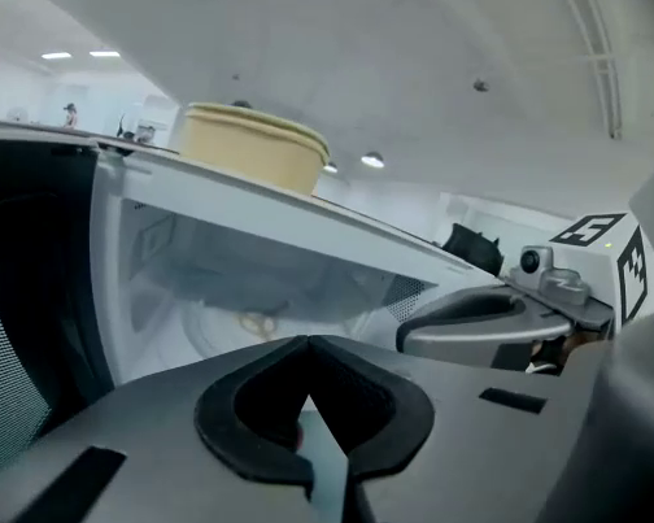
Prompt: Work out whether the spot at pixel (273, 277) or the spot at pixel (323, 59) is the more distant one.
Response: the spot at pixel (323, 59)

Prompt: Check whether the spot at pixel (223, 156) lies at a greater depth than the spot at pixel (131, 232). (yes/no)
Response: yes

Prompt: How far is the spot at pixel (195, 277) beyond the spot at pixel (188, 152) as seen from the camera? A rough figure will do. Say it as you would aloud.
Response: sixteen centimetres

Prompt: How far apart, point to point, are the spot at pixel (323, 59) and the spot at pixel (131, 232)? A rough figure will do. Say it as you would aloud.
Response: three hundred fifty-six centimetres

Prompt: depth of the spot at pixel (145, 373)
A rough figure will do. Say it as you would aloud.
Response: fourteen centimetres

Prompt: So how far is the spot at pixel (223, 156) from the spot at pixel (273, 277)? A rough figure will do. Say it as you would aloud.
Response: thirty-one centimetres

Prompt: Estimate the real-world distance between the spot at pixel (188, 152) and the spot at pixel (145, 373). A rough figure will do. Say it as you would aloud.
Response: twenty-three centimetres

